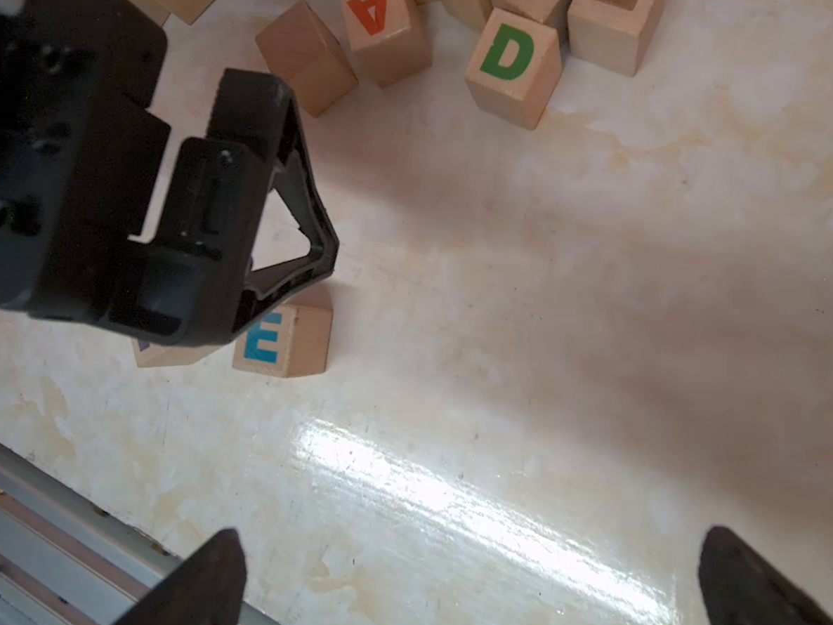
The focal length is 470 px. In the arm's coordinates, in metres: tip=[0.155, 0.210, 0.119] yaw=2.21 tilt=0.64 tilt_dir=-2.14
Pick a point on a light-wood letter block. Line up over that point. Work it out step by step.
Light-wood letter block: pixel (513, 73)
Where the gripper would land: (533, 459)
Error right in the picture ≈ -0.002 m
Error up in the picture ≈ 0.145 m
Picture right, in the arm's axes = (cos(yaw), sin(yaw)) = (cos(2.21), sin(2.21)) = (-0.597, 0.803)
Picture up, in the arm's axes = (-sin(yaw), cos(yaw)) = (-0.803, -0.597)
Move = error right · picture right + error up · picture up = -0.002 · (-0.597, 0.803) + 0.145 · (-0.803, -0.597) = (-0.115, -0.088) m
Goal = tip + move = (0.155, 0.210) + (-0.115, -0.088) = (0.040, 0.122) m
Distance to move = √((-0.115)² + (-0.088)²) = 0.145 m
Lined up already (within 0.02 m)? 0.145 ≥ 0.02, so no
